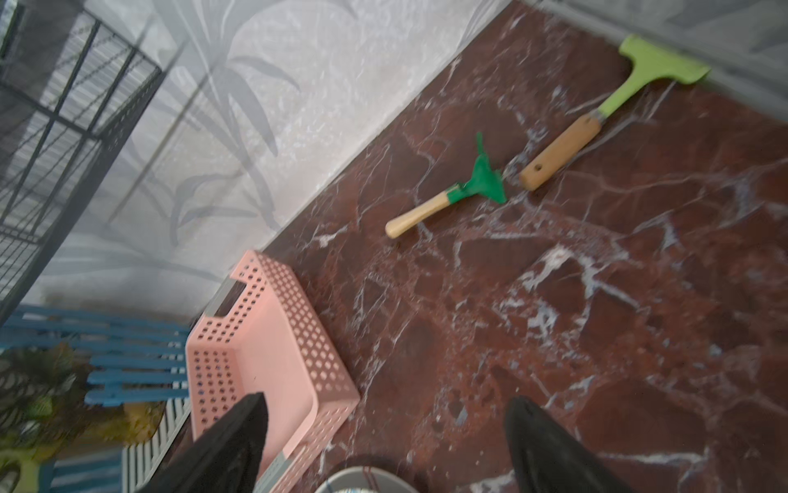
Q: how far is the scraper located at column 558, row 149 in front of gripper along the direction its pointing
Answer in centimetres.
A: 22.5cm
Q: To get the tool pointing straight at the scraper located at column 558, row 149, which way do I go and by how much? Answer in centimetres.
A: right by 16.5cm / up by 4.8cm
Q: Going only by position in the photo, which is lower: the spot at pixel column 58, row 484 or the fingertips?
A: the spot at pixel column 58, row 484
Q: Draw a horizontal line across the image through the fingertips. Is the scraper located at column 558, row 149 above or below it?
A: above
